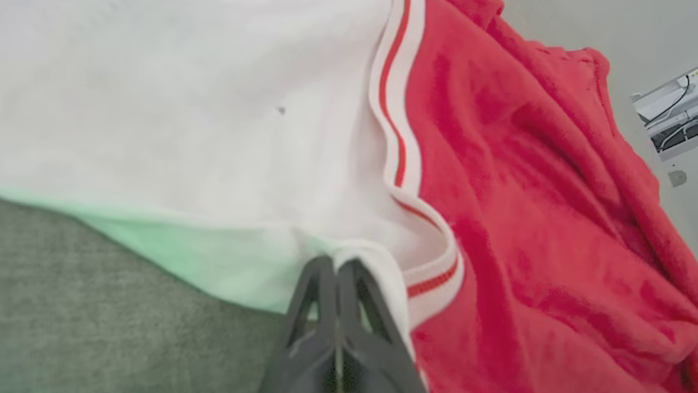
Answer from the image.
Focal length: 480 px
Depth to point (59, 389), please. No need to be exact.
I'd estimate 0.09 m.

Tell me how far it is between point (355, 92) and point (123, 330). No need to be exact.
Close to 0.11 m.

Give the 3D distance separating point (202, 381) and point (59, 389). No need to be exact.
About 0.03 m.

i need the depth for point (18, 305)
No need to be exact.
Maybe 0.09 m.

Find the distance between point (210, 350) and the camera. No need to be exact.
Around 0.11 m.

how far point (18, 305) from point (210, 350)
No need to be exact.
Approximately 0.04 m.

